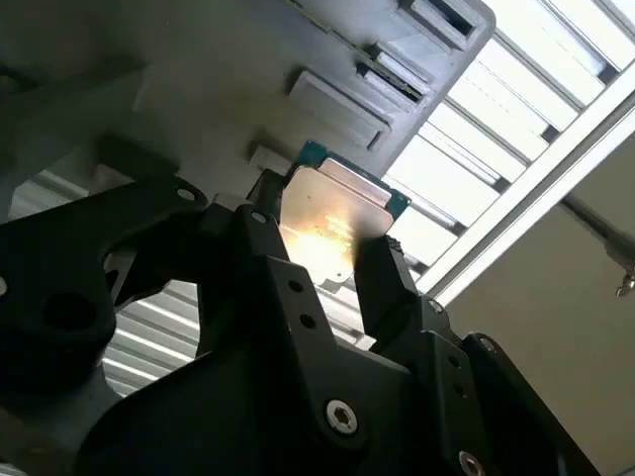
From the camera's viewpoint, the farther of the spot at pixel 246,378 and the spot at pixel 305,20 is the spot at pixel 305,20.
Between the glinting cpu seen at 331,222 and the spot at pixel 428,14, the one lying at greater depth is the spot at pixel 428,14.
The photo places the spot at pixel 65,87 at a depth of 0.154 metres.
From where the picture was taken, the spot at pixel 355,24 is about 0.202 metres away.
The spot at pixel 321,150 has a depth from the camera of 0.135 metres.
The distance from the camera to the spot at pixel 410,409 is 0.081 metres.
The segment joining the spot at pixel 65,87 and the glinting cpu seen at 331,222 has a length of 0.117 metres.
